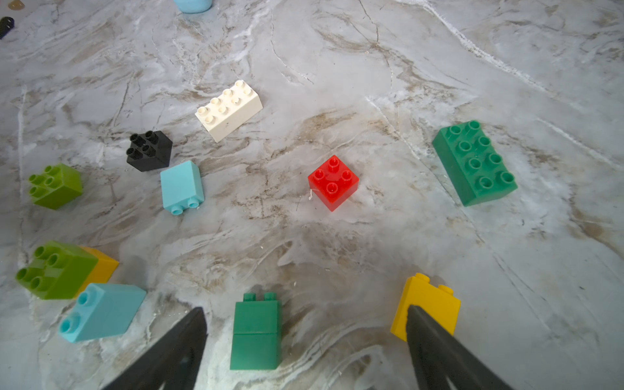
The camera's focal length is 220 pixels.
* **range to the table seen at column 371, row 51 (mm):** 266
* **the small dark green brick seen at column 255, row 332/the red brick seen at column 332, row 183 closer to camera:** small dark green brick
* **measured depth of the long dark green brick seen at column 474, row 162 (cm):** 17.4
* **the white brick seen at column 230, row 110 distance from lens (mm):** 230
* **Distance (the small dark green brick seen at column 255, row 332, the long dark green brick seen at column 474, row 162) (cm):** 20.5
